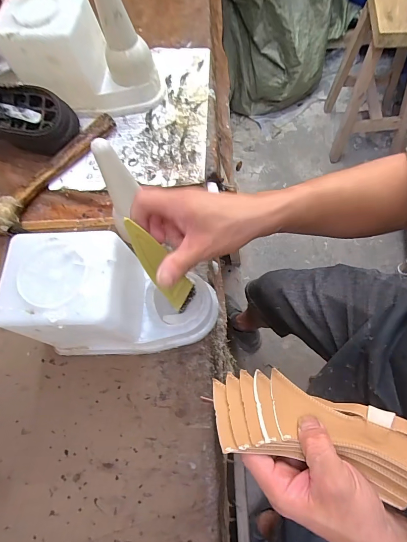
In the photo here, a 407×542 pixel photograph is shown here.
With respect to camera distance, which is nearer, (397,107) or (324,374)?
(324,374)

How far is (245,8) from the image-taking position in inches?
46.98

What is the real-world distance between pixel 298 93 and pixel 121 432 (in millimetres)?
1502

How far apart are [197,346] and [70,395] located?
0.538 ft

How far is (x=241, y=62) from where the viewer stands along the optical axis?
132.8 cm

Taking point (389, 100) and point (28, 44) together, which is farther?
point (389, 100)

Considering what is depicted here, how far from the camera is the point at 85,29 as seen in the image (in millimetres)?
516

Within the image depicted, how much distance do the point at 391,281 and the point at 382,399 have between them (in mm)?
213

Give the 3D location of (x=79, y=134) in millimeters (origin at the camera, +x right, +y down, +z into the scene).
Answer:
(-179, -196, 530)

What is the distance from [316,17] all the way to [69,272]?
1459 millimetres

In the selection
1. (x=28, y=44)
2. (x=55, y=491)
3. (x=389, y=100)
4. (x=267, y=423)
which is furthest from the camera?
(x=389, y=100)

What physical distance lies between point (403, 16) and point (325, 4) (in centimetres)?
40.7

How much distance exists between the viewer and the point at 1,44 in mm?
505

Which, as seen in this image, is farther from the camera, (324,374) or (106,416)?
(324,374)

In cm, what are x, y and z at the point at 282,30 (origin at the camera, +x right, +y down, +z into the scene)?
(31.1, -86.8, 124.5)

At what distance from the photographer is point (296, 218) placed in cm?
30.6

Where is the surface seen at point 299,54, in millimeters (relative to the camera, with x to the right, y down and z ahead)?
(399, -832, 1305)

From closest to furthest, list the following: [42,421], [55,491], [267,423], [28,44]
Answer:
[267,423]
[55,491]
[42,421]
[28,44]

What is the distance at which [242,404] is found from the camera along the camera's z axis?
23.3cm

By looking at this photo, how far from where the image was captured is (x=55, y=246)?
0.33m

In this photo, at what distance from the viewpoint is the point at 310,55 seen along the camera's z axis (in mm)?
1317

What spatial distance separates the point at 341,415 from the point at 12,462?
37.0 cm

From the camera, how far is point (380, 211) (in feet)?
1.06
